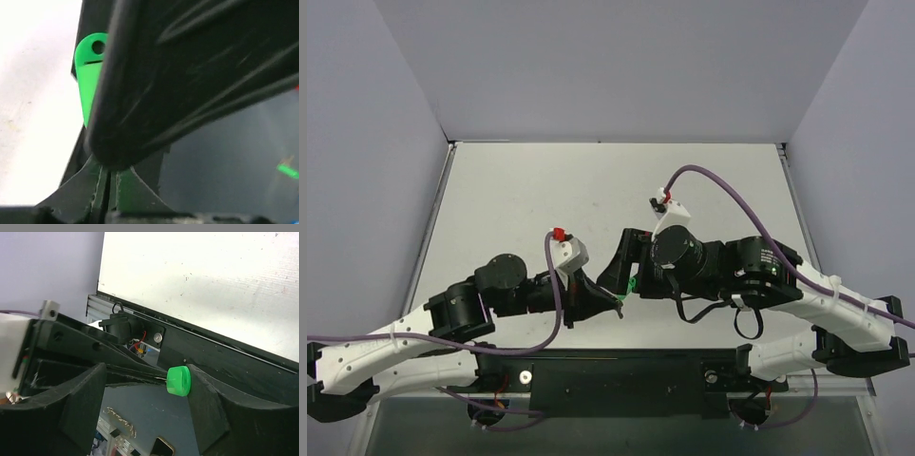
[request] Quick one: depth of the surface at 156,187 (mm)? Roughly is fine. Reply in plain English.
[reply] Estimated at 494 mm.
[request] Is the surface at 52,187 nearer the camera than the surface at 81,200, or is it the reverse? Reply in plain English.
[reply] Pretty sure it's the surface at 81,200.
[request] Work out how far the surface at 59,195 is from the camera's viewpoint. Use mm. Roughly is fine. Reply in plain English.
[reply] About 83 mm.
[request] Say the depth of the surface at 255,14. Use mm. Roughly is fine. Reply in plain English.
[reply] 64 mm, roughly.
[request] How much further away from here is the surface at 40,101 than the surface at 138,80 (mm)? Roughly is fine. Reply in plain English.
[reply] That's about 412 mm.
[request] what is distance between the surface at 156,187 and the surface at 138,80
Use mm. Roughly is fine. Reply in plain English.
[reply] roughly 449 mm
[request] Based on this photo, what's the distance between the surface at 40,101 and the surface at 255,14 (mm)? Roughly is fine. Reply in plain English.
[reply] About 459 mm, straight-line.
